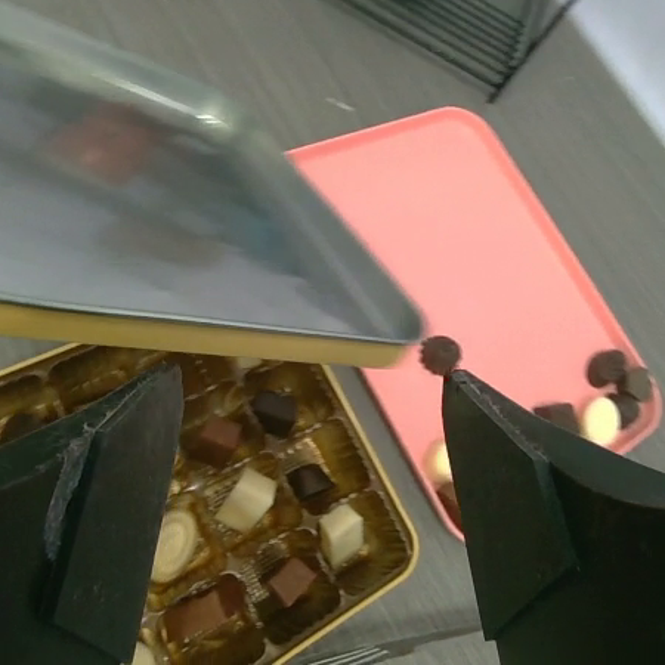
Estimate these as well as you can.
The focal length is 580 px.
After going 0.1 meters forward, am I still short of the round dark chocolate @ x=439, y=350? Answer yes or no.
yes
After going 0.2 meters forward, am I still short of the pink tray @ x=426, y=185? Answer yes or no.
yes
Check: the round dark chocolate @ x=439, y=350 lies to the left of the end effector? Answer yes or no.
no
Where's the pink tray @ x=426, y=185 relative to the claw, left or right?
The pink tray @ x=426, y=185? right.
